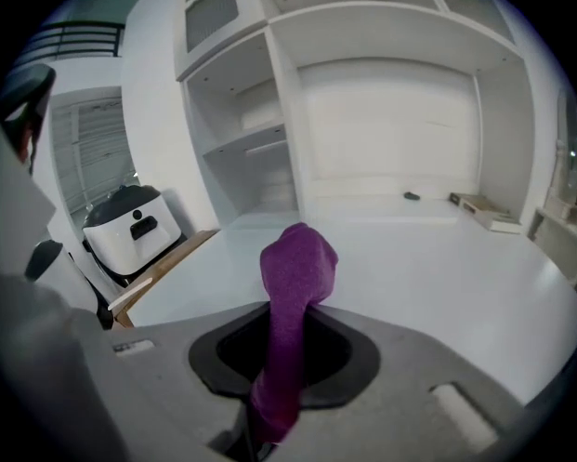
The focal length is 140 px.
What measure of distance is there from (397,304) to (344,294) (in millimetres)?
71

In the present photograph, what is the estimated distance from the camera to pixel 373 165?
0.423 meters

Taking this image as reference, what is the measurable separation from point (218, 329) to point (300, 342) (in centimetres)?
5.4

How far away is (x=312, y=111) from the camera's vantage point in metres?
0.397

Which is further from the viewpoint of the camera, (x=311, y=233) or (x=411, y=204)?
(x=411, y=204)

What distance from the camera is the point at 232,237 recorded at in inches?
15.15

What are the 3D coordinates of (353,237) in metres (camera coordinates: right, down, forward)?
(0.137, 0.013, 0.281)

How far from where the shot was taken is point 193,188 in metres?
0.743

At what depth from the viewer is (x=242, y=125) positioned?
0.470 meters

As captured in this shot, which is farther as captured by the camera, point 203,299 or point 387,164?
point 387,164

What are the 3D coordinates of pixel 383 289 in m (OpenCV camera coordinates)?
(0.130, 0.080, 0.163)

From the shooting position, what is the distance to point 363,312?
0.144m

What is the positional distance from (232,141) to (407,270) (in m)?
0.442

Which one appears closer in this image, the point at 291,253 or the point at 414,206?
the point at 291,253

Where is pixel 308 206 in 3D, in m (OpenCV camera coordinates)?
(0.055, -0.065, 0.370)

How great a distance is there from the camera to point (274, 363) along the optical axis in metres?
0.073

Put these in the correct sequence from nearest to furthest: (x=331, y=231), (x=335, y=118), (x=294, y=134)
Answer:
(x=294, y=134) < (x=331, y=231) < (x=335, y=118)

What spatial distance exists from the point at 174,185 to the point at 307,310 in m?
1.129

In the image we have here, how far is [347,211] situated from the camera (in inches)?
14.57

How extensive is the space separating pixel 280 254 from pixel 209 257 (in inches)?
10.94

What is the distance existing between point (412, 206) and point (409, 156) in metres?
0.199

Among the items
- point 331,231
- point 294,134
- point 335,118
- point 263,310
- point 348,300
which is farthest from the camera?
point 335,118

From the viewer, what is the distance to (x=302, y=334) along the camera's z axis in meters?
0.082
